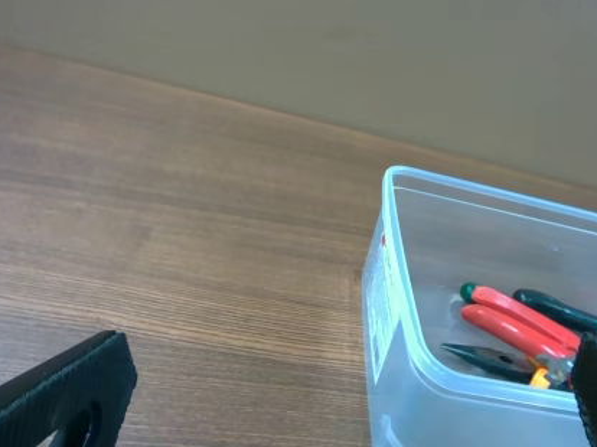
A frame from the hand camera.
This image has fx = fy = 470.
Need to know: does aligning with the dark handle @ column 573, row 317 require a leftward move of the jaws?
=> no
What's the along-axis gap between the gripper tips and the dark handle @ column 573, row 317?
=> 21.7 cm
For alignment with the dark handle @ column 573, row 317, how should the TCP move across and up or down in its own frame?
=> right 17.1 cm and down 18.3 cm
